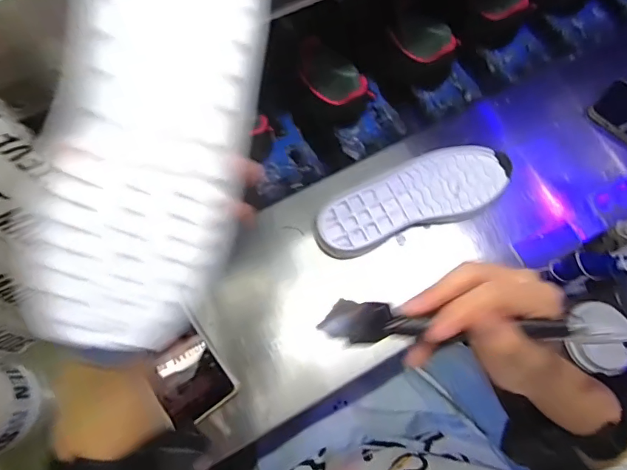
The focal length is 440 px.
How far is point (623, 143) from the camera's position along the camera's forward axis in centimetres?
59.8

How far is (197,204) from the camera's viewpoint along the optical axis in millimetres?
269

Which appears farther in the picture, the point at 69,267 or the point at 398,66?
the point at 398,66

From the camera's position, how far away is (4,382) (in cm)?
46.1

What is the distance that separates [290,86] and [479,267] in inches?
18.73

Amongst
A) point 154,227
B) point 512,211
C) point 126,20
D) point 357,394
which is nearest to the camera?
point 126,20

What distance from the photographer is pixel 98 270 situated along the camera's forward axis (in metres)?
0.258

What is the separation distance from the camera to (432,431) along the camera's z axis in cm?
53.3

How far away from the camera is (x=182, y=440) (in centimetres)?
31.2

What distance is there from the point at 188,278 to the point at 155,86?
0.112 metres

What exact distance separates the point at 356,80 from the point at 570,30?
415 millimetres

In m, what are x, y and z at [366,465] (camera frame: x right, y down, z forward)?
(0.055, 0.238, 0.450)

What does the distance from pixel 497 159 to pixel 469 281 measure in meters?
0.373

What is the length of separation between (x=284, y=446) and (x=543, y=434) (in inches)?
14.38

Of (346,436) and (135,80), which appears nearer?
(135,80)

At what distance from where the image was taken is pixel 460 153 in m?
0.587

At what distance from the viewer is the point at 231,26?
254 mm

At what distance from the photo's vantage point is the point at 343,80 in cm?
59.2

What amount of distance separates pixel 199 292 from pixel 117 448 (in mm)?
133

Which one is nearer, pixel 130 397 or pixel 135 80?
pixel 135 80

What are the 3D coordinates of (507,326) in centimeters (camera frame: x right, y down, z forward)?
(10.8, 5.1, 23.7)

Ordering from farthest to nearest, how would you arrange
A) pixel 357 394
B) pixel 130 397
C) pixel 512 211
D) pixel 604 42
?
1. pixel 604 42
2. pixel 357 394
3. pixel 512 211
4. pixel 130 397

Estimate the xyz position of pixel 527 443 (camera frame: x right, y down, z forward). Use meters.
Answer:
(0.181, 0.177, 0.360)
